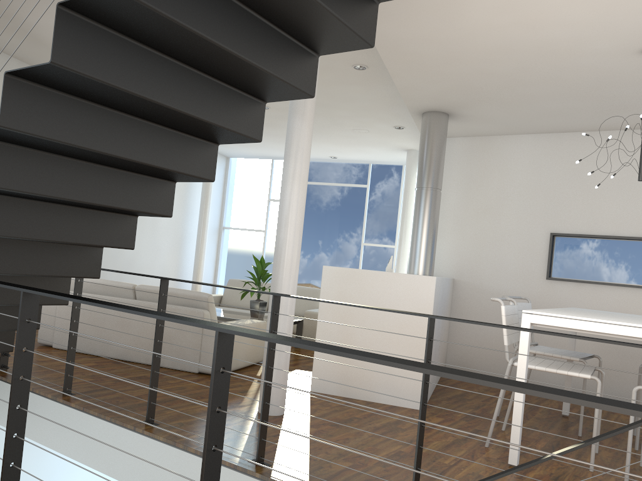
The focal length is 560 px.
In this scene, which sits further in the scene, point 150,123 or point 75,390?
point 75,390

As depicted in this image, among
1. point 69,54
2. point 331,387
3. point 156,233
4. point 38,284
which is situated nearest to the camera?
point 69,54

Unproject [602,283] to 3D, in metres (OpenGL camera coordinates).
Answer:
(2.32, -0.23, -4.57)

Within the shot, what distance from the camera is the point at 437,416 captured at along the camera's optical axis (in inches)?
133

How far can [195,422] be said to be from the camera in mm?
2773

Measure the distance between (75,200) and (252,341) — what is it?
235 centimetres

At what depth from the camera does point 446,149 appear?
5399 mm

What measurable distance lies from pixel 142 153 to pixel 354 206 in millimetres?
6276

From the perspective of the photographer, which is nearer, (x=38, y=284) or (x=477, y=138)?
(x=38, y=284)

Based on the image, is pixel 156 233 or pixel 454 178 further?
pixel 156 233

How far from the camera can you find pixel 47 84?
1759mm

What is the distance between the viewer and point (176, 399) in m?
3.16

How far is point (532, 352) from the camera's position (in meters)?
3.44

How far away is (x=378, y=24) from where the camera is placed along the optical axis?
121 inches

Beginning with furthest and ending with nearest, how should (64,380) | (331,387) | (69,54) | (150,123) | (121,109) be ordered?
(331,387) > (64,380) > (150,123) > (121,109) > (69,54)

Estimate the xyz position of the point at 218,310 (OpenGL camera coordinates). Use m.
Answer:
(-1.04, -0.56, -5.62)

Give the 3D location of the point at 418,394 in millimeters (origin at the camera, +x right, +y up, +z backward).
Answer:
(613, -881, -3497)

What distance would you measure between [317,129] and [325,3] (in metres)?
4.74

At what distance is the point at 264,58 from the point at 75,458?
87.4 inches

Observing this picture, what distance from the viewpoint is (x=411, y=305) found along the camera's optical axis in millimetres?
3535

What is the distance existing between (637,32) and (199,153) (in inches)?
91.0

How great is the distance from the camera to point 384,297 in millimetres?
3587

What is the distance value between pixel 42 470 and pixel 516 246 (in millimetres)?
5131
